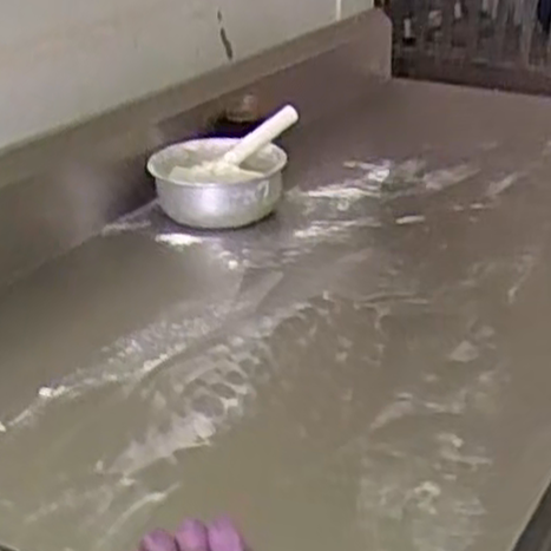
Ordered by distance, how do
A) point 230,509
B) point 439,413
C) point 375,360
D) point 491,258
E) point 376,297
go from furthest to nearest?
1. point 491,258
2. point 376,297
3. point 375,360
4. point 439,413
5. point 230,509

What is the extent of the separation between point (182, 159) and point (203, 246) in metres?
0.22

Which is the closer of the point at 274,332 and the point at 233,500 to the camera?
the point at 233,500

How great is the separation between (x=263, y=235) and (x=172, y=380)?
1.317 feet

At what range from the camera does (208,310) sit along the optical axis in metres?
1.09

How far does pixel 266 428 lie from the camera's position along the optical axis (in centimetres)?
86.8

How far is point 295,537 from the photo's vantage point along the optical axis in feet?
2.45

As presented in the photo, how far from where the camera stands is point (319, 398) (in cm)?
92.8

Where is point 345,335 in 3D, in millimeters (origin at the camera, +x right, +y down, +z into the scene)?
(78, 68, 1055)

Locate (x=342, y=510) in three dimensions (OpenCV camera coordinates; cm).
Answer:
(5.7, 19.7, 78.4)

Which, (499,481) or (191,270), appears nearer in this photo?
(499,481)

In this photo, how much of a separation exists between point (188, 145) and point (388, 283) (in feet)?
1.43

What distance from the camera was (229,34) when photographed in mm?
2022

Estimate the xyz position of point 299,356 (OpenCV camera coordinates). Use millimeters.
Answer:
(25, 88, 1007)

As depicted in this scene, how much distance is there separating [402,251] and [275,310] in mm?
255

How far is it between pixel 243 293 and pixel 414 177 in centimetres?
50.7

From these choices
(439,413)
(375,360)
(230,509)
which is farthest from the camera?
(375,360)

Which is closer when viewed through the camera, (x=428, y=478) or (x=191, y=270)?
(x=428, y=478)

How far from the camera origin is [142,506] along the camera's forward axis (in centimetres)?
77.8

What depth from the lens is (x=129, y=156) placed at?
138.1 centimetres

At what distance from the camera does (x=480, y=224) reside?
138.5cm

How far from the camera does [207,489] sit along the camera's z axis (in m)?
0.80

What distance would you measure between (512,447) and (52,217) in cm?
73.6
